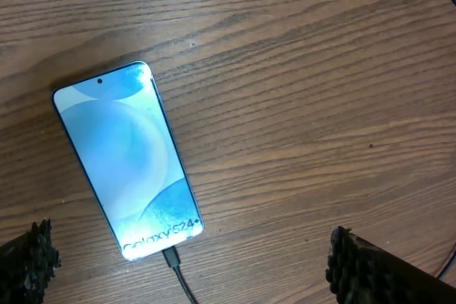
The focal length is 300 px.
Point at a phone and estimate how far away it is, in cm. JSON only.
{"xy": [108, 106], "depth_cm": 22.4}
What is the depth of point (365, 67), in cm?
27.3
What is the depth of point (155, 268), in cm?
27.7
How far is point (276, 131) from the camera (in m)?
0.268
